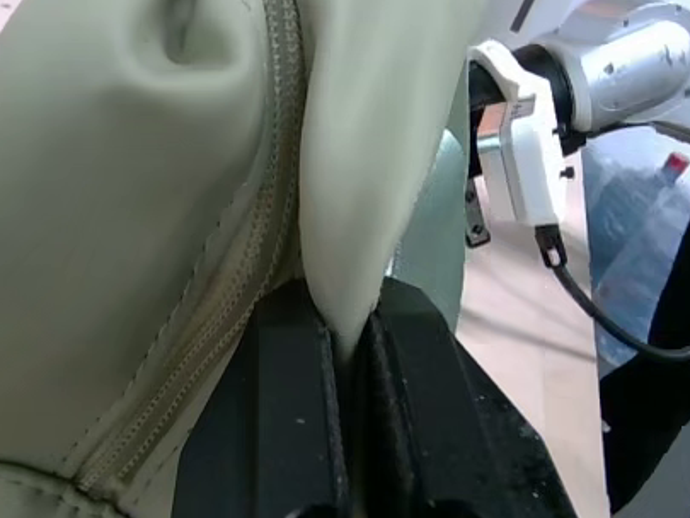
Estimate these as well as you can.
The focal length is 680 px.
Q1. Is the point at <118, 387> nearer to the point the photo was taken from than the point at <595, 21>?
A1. Yes.

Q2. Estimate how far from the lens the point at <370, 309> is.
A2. 8.1 cm.

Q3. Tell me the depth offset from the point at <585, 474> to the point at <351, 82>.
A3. -18.6 cm.

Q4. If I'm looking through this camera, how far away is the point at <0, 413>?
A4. 9.4 cm.

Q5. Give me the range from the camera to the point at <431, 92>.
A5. 8.9 cm.

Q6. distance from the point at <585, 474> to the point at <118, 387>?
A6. 22.6 cm.

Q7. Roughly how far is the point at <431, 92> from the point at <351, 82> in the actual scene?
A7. 1.1 cm.

